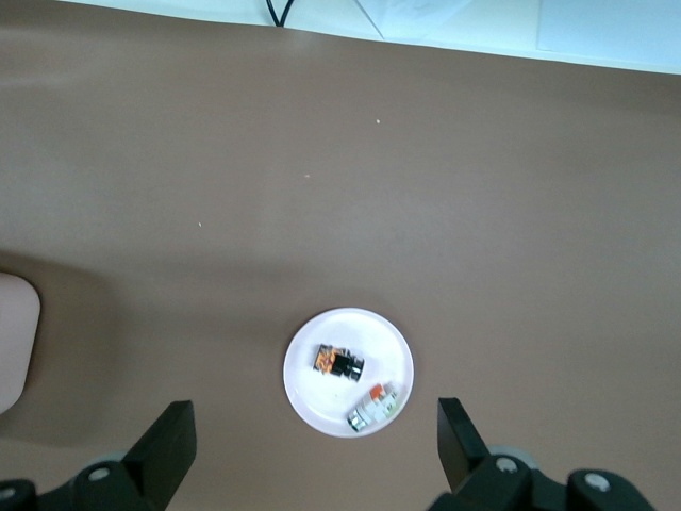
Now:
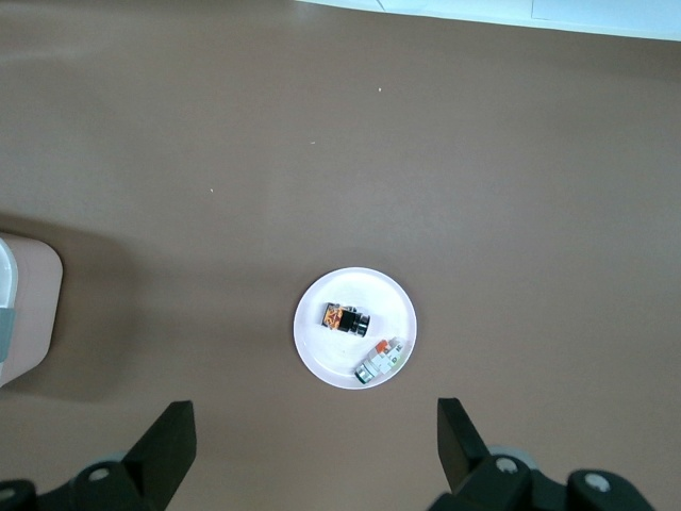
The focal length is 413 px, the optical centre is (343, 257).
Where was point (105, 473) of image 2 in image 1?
on the gripper
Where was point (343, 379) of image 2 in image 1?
[335, 425]
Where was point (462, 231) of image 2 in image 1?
[462, 270]
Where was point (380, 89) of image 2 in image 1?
[378, 121]
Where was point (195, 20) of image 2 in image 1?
[186, 47]
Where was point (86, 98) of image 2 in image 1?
[70, 126]
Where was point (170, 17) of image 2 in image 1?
[160, 44]
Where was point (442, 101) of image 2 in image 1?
[442, 134]
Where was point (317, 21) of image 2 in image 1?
[313, 50]
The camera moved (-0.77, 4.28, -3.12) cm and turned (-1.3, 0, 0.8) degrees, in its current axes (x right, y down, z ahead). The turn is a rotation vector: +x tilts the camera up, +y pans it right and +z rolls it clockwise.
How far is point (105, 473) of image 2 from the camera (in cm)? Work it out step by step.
In image 1: it moves with the camera, so can't triangulate
Depth by eye ~ 10.4 cm
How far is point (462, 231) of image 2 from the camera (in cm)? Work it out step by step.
In image 1: (462, 270)
Lens distortion: small
Corrected for the turn = (462, 270) rotated by (1.3, 0, -0.8) degrees = (462, 259)
Parallax in y = 259 - 231 = 28 px
Pixels from centre = 259 - 257 = 2 px
Depth = (focal length * move down - pixels from centre * move ahead) / parallax = (413 * 4.28 - 2 * (-3.12)) / 28 = (1767.64 - (-6.24)) / 28 = 1773.88 / 28 = 63.4 cm
